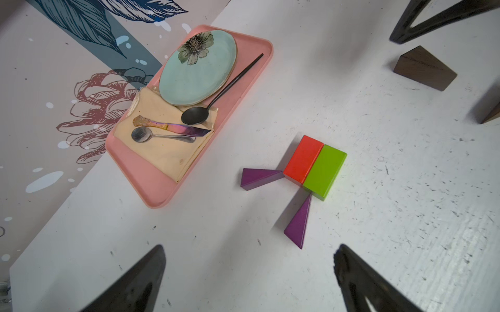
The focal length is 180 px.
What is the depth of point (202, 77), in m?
0.391
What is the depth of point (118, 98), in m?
0.428
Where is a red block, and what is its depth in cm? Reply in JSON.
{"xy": [299, 166], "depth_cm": 23.3}
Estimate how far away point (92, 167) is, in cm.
44.9
